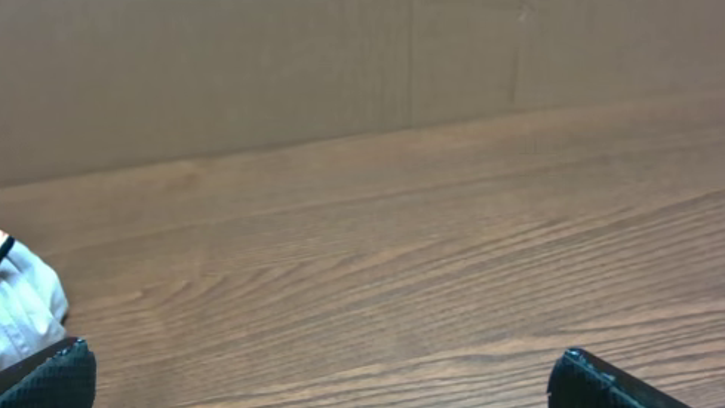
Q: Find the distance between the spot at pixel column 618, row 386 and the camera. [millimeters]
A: Looks like 79 mm.
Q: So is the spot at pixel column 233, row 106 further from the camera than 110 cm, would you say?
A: no
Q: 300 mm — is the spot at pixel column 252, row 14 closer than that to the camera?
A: no
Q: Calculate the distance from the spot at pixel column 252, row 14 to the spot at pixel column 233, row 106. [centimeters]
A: About 11.1 cm, straight-line.
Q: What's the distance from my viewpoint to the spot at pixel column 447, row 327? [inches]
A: I'd estimate 13.3 in.
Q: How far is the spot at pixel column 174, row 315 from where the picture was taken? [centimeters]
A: It's roughly 35.4 cm from the lens.
